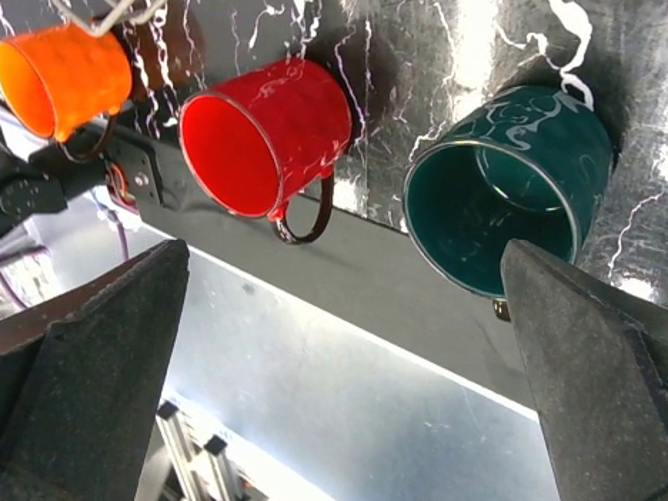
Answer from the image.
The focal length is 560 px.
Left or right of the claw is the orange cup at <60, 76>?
left

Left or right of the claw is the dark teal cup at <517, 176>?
right

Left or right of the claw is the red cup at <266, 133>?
left

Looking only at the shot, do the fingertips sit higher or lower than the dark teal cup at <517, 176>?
lower

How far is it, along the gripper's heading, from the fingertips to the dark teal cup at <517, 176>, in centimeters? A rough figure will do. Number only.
13

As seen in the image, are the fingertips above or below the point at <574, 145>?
below

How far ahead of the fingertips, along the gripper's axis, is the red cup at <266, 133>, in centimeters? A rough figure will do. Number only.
15

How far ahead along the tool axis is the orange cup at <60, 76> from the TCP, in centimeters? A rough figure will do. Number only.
28

